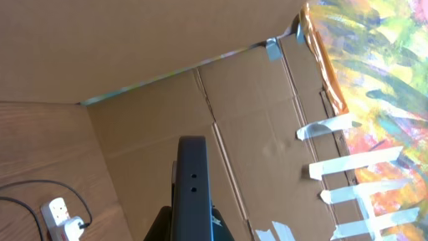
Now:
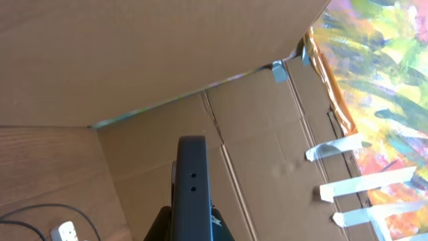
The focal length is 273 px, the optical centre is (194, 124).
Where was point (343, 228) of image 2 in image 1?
[329, 204]
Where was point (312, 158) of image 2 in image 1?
[302, 137]
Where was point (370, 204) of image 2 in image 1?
[357, 182]
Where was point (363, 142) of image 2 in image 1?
[353, 122]
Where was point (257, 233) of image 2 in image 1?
[247, 209]
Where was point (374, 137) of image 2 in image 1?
[365, 117]
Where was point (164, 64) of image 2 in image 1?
[155, 38]
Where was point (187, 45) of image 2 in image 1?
[179, 18]
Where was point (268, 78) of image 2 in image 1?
[262, 56]
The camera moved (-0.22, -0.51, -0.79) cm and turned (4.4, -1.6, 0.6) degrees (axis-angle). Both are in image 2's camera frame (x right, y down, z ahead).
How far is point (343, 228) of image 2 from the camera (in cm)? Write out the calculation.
Same point in image 1: (329, 204)
Lens distortion: small
With the camera's turn undone = (329, 204) rotated by (-4.4, 1.6, -0.6) degrees = (343, 227)
Parallax in y = 227 - 228 = -1 px, too small to triangulate
Depth by eye ~ 95.4 cm
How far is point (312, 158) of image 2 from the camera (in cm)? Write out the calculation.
Same point in image 1: (302, 137)
Lens distortion: small
With the camera's turn undone = (302, 137) rotated by (-4.4, 1.6, -0.6) degrees = (312, 157)
Parallax in y = 157 - 158 = -1 px, too small to triangulate
Depth by eye ~ 97.0 cm
